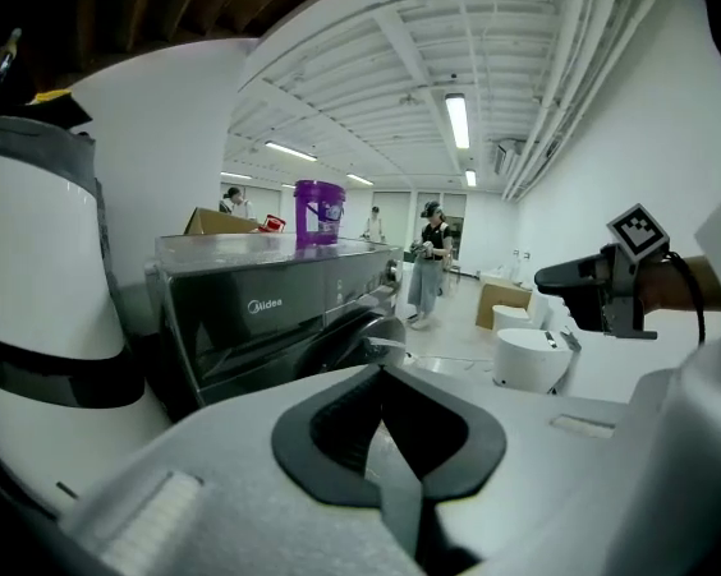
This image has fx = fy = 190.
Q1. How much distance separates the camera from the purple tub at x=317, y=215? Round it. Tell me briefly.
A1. Close to 0.5 m.

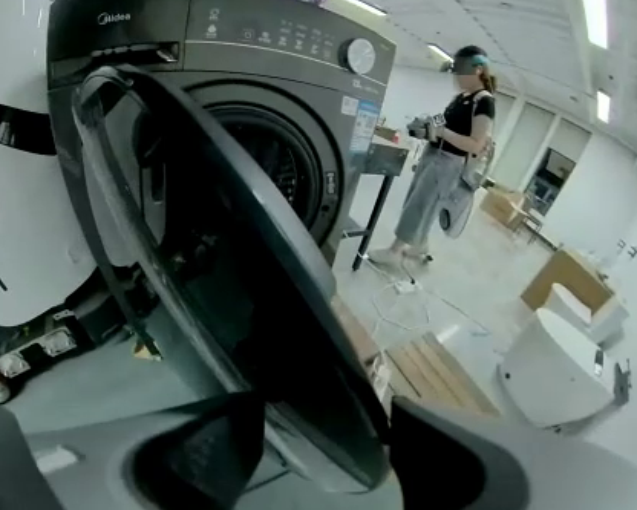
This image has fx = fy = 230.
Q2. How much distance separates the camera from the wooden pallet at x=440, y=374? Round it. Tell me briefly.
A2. Close to 0.9 m.

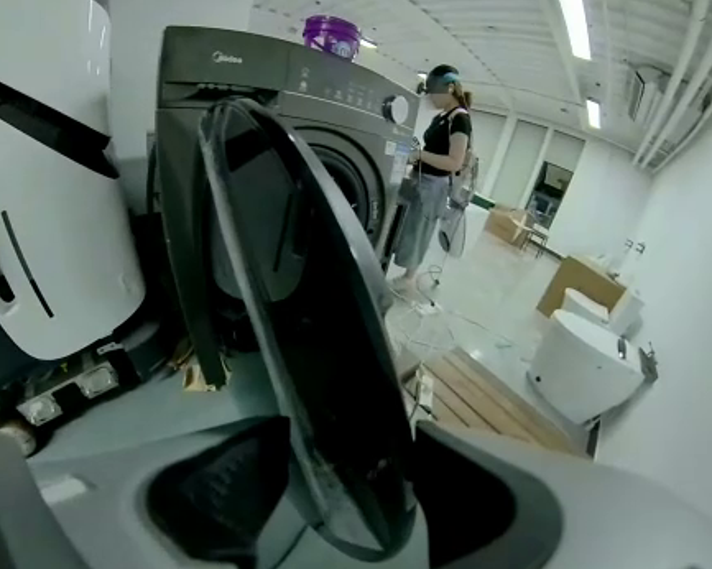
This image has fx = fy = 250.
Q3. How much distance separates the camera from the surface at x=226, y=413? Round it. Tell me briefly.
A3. Close to 0.6 m.

